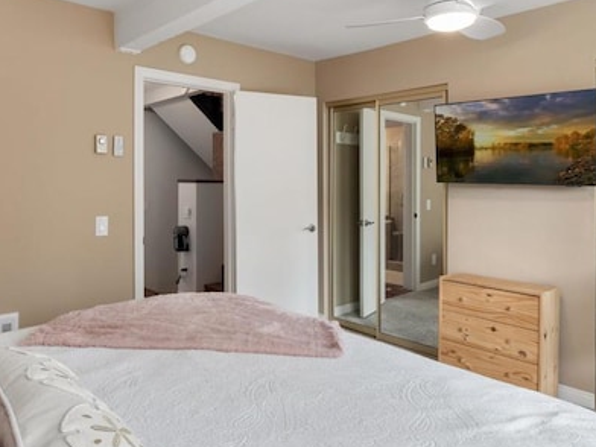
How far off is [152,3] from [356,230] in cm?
265

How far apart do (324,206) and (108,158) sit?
2022 millimetres

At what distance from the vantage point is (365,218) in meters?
4.33

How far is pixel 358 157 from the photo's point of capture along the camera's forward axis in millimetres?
4345

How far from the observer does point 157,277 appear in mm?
5334

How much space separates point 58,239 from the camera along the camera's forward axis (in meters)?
2.82

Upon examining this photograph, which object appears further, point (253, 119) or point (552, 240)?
point (253, 119)

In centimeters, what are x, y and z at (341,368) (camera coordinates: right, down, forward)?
(14, 49, 169)

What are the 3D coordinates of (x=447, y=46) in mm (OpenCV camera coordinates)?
(1074, -1284, 3425)

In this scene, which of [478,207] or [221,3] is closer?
[221,3]

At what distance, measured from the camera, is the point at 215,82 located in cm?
356

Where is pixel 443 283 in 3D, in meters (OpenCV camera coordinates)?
(0.95, 0.39, 3.29)

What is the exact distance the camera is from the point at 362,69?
3.98 meters

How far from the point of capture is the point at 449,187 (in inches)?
140

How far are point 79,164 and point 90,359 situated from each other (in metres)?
1.58

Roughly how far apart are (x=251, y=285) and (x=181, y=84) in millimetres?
1630

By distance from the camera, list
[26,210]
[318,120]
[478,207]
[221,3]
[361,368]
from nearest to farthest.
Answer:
[361,368]
[221,3]
[26,210]
[478,207]
[318,120]

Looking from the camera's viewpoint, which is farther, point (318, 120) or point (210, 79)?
point (318, 120)

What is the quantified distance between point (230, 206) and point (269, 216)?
0.35m

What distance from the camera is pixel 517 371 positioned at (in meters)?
2.98

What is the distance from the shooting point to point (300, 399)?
145 centimetres

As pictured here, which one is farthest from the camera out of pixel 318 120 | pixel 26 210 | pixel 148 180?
pixel 148 180

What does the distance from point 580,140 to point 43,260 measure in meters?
3.24
